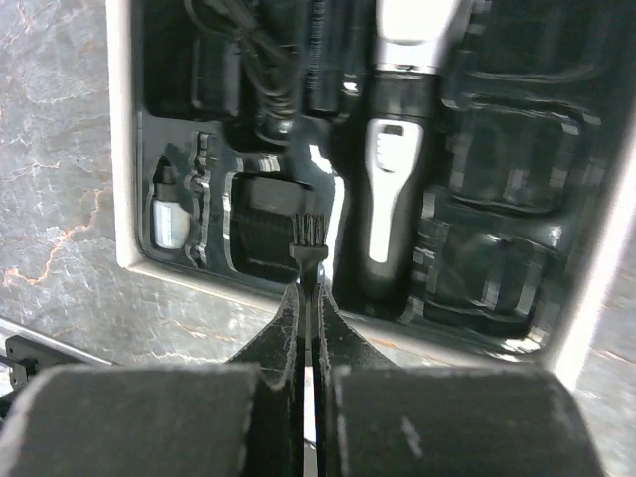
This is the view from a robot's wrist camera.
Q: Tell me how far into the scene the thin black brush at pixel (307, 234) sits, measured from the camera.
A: 14.8 centimetres
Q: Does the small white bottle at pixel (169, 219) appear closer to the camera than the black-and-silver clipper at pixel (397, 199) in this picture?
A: no
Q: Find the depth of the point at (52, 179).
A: 35.8 centimetres
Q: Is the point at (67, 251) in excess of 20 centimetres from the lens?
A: yes
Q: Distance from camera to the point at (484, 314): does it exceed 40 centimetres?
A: no
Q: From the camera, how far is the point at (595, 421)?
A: 23.6 centimetres
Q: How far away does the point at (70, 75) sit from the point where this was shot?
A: 32.1 centimetres
